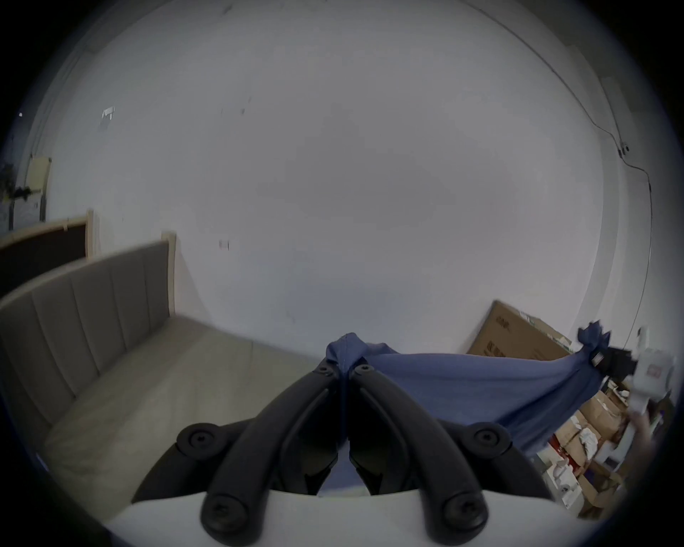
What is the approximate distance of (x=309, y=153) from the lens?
629 mm

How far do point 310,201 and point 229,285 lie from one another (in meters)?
0.47

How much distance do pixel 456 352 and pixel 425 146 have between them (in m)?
0.98

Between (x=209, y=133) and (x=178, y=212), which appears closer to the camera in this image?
(x=209, y=133)

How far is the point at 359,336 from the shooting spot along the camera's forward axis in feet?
2.75

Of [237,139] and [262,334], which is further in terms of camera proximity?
[262,334]

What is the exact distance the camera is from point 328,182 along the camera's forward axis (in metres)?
0.66

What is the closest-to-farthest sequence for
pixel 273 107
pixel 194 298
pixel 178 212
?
1. pixel 273 107
2. pixel 178 212
3. pixel 194 298

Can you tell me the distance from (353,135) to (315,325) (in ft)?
2.47

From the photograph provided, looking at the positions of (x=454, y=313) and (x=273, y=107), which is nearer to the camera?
(x=273, y=107)

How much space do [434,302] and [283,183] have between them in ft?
2.53

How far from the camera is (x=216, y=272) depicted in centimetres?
73.5

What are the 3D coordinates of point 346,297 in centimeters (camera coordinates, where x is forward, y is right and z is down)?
(78.5, 1.6, 9.2)

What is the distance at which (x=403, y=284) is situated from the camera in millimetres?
779

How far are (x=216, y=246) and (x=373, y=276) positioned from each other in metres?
0.64

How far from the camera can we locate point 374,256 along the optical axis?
743mm

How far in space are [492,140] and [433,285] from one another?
2.419 feet

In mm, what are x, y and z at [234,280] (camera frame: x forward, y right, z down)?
(748, -435, 26)

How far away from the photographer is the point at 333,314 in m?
0.80

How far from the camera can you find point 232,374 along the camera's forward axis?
58.7 cm

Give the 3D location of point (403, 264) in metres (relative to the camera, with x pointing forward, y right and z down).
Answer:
(0.757, 0.236, -0.038)

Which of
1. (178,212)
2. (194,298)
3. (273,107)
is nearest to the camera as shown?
(273,107)

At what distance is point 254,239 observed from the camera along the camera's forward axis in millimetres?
707
